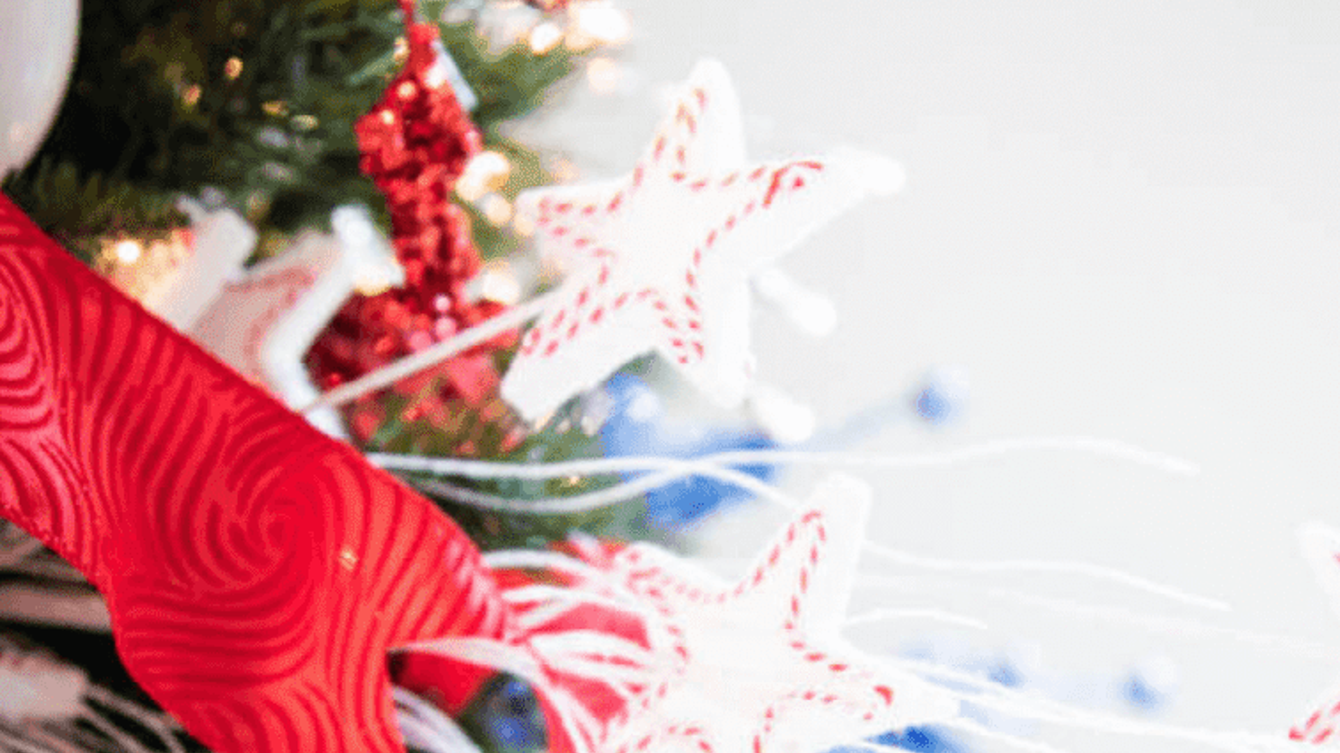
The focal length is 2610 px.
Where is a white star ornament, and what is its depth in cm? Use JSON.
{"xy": [676, 254], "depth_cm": 59.1}
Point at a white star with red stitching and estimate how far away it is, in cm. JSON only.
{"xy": [740, 684], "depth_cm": 56.4}
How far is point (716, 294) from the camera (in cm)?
58.4
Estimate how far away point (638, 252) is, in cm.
60.0
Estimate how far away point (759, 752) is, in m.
0.554
